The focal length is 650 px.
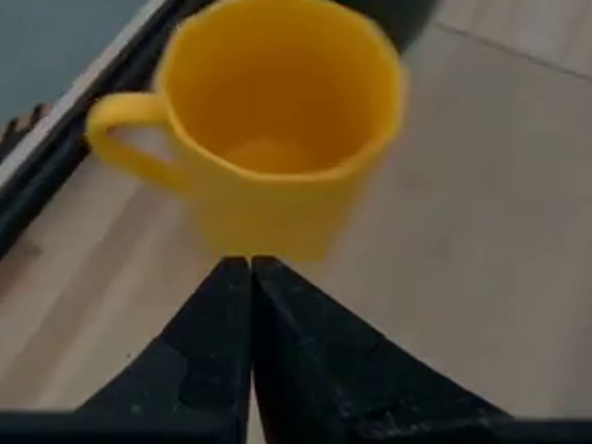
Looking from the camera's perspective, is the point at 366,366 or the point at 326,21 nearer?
the point at 366,366

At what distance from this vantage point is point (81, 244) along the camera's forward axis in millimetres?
314

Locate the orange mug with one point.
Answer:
[275,113]

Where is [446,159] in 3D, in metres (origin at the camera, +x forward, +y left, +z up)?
(0.369, -0.080, 0.035)

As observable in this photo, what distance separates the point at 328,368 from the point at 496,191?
31.2cm

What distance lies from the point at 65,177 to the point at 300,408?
289mm

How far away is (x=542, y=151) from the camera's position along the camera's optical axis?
0.379m

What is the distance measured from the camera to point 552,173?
37.4 centimetres

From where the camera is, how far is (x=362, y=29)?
0.244 metres

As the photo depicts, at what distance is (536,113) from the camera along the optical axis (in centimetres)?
39.1

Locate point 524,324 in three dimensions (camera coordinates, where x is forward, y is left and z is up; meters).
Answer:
(0.334, -0.107, -0.048)

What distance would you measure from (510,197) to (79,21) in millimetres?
1320

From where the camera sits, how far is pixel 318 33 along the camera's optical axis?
251 mm

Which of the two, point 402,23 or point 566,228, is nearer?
point 402,23

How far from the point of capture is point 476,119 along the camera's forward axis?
38.3 cm

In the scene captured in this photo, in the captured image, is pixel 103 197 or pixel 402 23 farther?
pixel 103 197

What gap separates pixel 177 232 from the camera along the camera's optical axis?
0.318 m

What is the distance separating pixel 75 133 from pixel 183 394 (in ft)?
1.001
